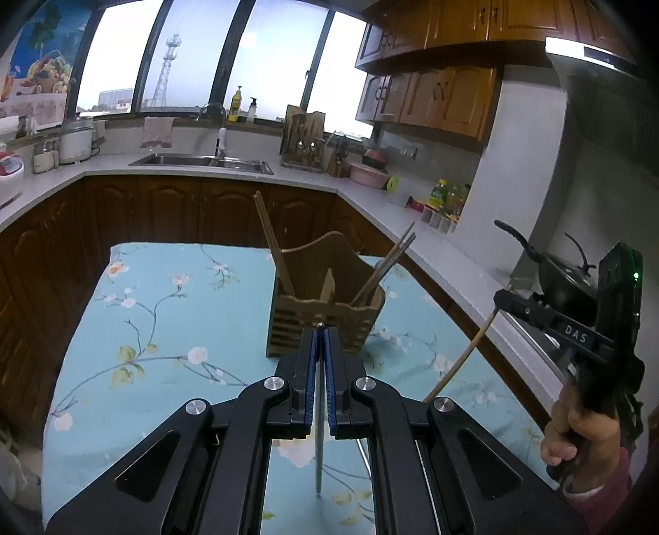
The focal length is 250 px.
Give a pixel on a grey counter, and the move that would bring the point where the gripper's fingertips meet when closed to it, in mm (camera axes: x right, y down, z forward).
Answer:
[432,243], offset (444, -140, 777)

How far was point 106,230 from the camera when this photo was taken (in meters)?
1.039

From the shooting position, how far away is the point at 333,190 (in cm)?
134.2

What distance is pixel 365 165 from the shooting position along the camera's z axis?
5.386 feet

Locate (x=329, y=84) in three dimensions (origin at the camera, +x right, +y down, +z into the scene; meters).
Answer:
(0.096, -1.456, 1.610)

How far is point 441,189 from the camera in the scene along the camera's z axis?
1.226 m

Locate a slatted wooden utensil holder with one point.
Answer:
(325, 317)

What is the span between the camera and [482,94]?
683 millimetres

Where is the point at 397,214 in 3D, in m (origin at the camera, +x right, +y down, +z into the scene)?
(0.389, -0.271, 1.165)

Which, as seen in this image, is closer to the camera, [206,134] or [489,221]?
[489,221]

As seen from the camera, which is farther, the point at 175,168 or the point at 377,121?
the point at 377,121

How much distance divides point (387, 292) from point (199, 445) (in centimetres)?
59.6

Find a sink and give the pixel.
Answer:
(206, 163)

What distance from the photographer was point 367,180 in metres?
1.636

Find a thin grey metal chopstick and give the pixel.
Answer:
(318,444)

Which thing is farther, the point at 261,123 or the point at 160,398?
the point at 261,123

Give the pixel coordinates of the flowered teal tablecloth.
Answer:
[164, 330]

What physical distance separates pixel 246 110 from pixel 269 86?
10.95 inches

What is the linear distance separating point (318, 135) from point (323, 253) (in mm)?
1443

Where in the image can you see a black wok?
(564, 280)

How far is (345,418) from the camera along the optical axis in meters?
0.061

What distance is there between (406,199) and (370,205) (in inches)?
12.33

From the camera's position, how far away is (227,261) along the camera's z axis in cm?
55.5
